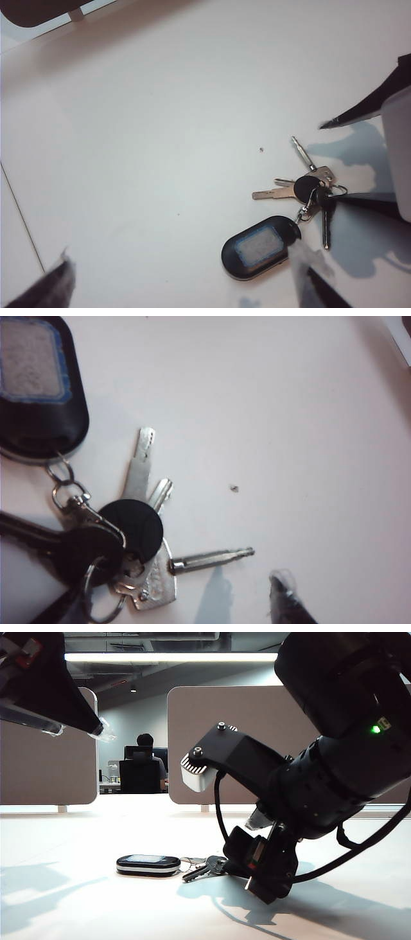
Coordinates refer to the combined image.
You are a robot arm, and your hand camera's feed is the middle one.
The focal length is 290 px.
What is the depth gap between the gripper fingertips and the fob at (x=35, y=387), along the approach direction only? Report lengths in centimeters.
3.9 centimeters
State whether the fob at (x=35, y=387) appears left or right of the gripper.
left
